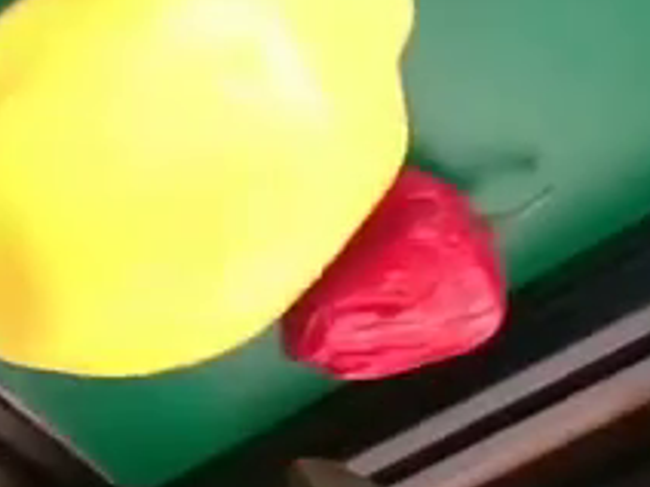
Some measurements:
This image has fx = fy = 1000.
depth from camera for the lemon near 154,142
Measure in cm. Roughly 12.1cm.
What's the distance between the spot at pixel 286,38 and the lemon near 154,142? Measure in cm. Roughly 1.9cm.
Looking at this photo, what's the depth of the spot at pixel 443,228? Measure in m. Roughly 0.174m.
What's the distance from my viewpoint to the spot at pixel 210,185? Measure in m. Roughly 0.123m.
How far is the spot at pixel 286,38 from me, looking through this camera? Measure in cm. Roughly 11.8cm.
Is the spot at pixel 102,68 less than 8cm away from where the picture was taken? No.
